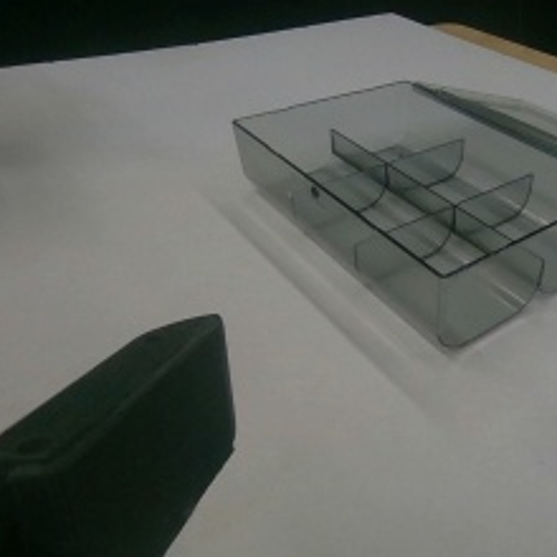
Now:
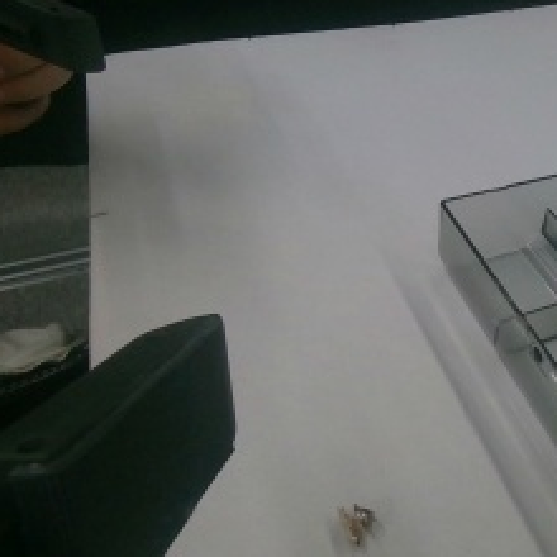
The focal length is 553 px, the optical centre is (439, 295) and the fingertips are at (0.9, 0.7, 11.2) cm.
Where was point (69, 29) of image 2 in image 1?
out of view
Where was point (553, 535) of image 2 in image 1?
[356, 325]
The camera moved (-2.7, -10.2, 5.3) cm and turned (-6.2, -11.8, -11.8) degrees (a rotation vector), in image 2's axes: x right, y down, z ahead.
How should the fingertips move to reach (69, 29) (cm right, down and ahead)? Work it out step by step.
Same point in image 1: out of view, so can't triangulate
Estimated depth ~ 19.8 cm
Right of the camera ~ -13.4 cm
Down from the camera ~ -9.7 cm
From the fingertips = (right, down, depth) - fingertips = (-13.4, -9.7, 19.8) - (0.9, 0.7, 11.2) = (-14.3, -10.4, 8.6) cm
Between the fingers? no
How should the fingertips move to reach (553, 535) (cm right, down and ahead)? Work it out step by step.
Same point in image 1: (356, 325)
Lens distortion: small
Corrected for the turn = (356, 325) rotated by (6.2, 11.8, 11.8) degrees = (472, 260)
Parallax in y = 260 - 535 = -275 px
Pixels from centre = 260 - 295 = -35 px
Depth = (focal length * move down - pixels from centre * move ahead) / parallax = (553 * (-10.2) - (-35) * 5.3) / (-275) = (-5640.6 - (-185.5)) / (-275) = -5455.1 / (-275) = 19.8 cm
Right of the camera = (x - centre x) * depth / focal length = (553 - 439) * 19.8 / 553 = 4.1 cm
Down from the camera = (y - centre y) * depth / focal length = (535 - 295) * 19.8 / 553 = 8.6 cm
From the fingertips = (right, down, depth) - fingertips = (4.1, 8.6, 19.8) - (0.9, 0.7, 11.2) = (3.2, 7.9, 8.6) cm
Between the fingers? no
